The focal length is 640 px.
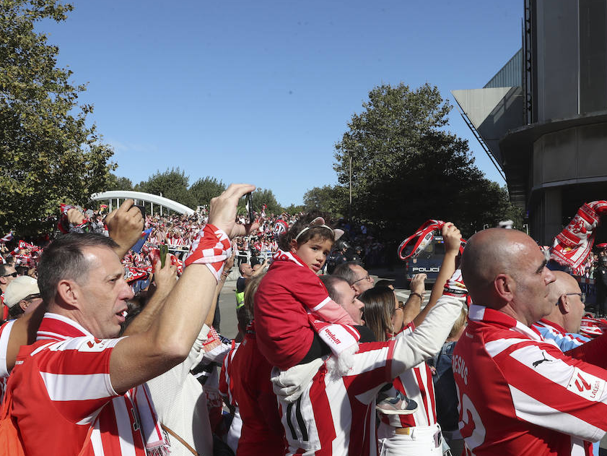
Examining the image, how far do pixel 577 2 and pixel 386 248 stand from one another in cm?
2160

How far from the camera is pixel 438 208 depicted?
39987 millimetres

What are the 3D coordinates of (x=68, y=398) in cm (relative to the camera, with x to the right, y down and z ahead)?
(-71, 51, 195)

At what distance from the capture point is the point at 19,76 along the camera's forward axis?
21.3 meters

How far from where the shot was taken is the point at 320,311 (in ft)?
9.82

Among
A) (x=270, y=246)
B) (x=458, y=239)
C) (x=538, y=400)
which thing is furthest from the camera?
(x=270, y=246)

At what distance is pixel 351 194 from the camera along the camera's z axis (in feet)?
166

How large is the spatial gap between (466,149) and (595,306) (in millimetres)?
22975

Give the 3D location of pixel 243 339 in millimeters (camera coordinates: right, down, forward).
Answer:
(-366, 685, 3943)

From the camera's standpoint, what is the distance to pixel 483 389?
7.61 feet

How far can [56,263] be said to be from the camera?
2283 millimetres

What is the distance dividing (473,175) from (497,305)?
40.6m

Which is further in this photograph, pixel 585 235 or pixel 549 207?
pixel 549 207

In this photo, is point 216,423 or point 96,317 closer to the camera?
point 96,317

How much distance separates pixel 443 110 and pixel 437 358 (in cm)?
4862

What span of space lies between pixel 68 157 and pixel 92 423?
2160 centimetres

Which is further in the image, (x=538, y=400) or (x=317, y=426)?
(x=317, y=426)

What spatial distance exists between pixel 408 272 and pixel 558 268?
19.8 metres

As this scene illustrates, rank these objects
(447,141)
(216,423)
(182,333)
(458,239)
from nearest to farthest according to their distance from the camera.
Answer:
1. (182,333)
2. (458,239)
3. (216,423)
4. (447,141)

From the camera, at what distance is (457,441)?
4.24 meters

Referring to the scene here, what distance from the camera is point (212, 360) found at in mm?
4384

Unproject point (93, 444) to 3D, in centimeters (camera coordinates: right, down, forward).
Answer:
(-68, 70, 209)

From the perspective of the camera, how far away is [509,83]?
1831 inches
